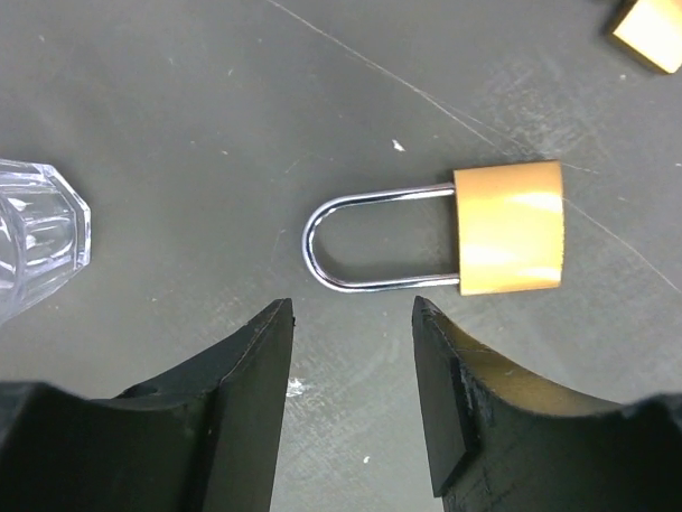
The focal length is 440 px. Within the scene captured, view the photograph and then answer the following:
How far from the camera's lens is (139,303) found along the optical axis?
0.710 feet

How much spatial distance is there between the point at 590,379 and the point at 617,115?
12.7cm

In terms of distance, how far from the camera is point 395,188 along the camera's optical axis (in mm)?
200

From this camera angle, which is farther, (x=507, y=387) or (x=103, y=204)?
(x=103, y=204)

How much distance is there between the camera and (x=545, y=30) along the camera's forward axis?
18.4 cm

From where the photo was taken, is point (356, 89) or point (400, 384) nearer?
point (356, 89)

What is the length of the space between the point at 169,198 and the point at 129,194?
1.9 centimetres

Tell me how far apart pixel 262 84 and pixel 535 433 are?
183mm

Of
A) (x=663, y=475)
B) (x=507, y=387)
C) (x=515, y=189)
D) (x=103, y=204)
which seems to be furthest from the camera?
(x=103, y=204)

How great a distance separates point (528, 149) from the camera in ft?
0.637

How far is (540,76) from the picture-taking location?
188 millimetres

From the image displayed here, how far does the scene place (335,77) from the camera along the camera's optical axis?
0.627ft

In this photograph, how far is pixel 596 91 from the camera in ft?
0.617

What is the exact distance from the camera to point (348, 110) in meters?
0.194

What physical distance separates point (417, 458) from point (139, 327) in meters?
0.158

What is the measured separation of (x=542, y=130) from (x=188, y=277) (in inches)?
6.99

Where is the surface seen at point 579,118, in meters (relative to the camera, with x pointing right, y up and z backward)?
(0.106, 0.061, -0.190)

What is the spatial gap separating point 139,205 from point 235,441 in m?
0.158

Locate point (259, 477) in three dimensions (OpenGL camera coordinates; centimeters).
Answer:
(-1.9, -5.1, -10.0)

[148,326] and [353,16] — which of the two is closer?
[353,16]

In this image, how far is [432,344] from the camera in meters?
0.107

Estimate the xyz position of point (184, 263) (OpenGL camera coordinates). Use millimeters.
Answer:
(-75, -4, -211)

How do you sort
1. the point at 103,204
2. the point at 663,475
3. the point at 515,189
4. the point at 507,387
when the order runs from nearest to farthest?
the point at 663,475 → the point at 507,387 → the point at 515,189 → the point at 103,204
